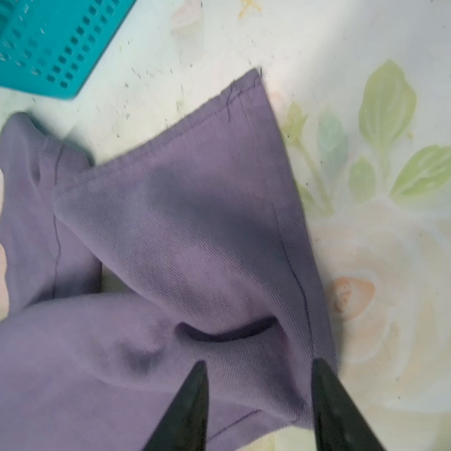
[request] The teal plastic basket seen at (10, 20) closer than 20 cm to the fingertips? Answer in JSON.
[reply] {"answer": false}
